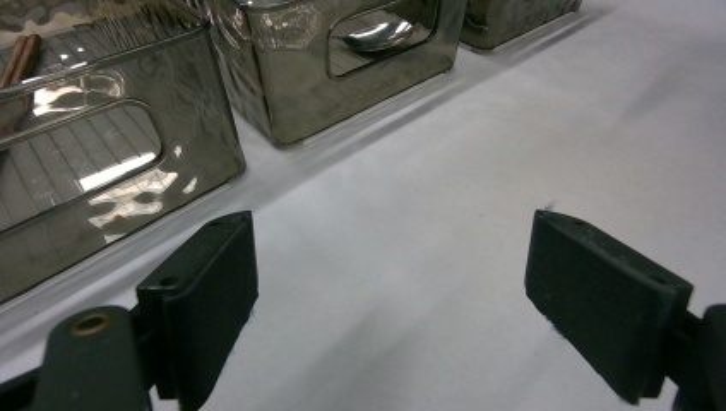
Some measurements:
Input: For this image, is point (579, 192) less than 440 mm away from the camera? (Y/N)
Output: Y
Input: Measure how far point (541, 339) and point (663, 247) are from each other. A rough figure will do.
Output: 80 mm
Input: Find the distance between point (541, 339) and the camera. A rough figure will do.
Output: The camera is 137 mm from point (541, 339).
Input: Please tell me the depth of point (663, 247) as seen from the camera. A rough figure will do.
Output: Somewhere near 165 mm.
